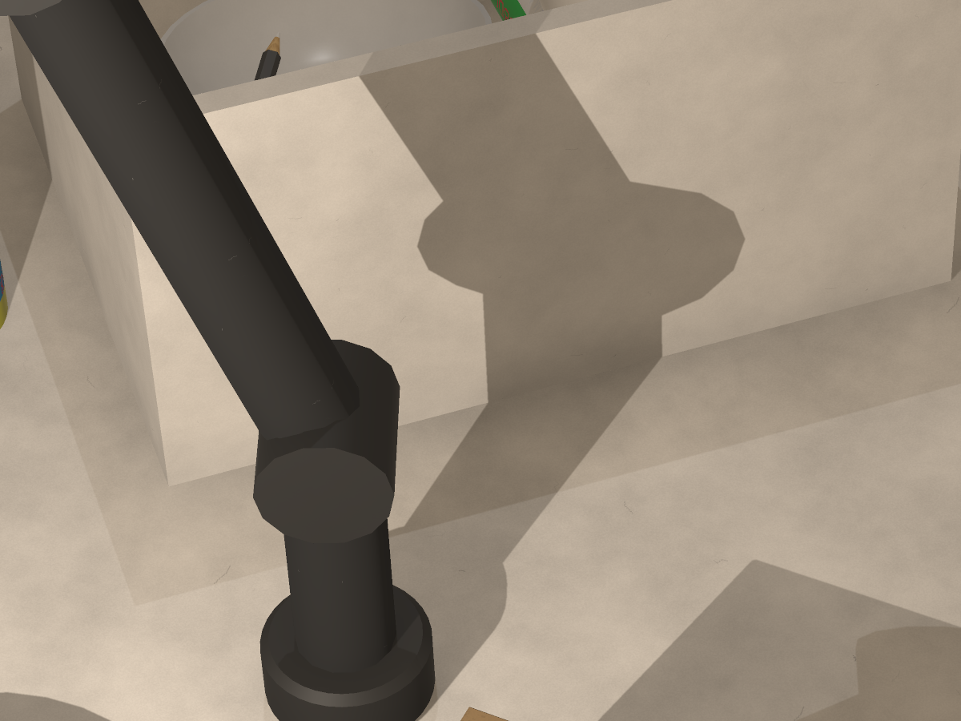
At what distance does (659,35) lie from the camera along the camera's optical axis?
1635 millimetres

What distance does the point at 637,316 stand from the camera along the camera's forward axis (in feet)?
5.747

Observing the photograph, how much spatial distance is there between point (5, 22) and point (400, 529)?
0.439 m

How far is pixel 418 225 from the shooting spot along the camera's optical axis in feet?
5.463

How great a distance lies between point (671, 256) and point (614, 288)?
31 millimetres

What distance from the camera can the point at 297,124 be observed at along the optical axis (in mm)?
1601

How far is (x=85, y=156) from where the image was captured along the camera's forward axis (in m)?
1.716

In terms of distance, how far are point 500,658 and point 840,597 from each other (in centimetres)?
15.7

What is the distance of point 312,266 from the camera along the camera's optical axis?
1661 mm

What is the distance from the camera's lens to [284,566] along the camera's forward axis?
5.536ft

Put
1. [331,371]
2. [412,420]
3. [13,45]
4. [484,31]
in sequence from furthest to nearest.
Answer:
1. [13,45]
2. [412,420]
3. [484,31]
4. [331,371]

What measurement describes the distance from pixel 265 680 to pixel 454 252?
220mm

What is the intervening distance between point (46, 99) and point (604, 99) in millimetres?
317

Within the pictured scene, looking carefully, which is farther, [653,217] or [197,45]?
[197,45]

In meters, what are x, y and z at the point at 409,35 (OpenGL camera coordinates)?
(-0.036, 0.166, -1.868)

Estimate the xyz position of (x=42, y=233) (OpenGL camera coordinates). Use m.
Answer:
(-0.222, 0.064, -1.856)

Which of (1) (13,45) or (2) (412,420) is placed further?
(1) (13,45)

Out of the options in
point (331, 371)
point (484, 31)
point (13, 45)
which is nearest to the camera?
point (331, 371)

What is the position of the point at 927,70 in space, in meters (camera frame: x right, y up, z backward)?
(0.208, 0.135, -1.704)

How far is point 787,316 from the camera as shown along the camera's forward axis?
1.786m

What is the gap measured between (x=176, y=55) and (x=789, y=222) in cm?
32.4

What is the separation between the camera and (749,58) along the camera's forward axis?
1.662 meters
